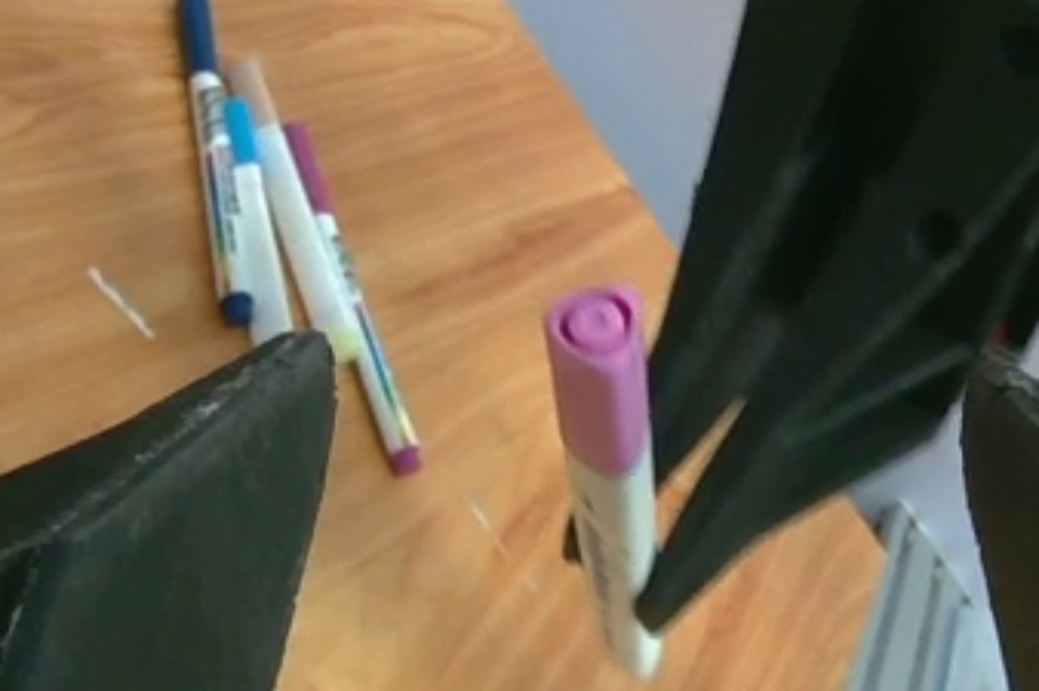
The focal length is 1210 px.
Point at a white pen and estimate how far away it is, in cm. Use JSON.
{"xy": [591, 327], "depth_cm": 14.6}
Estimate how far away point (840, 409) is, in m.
0.211
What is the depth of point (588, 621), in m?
0.440
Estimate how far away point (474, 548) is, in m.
0.410
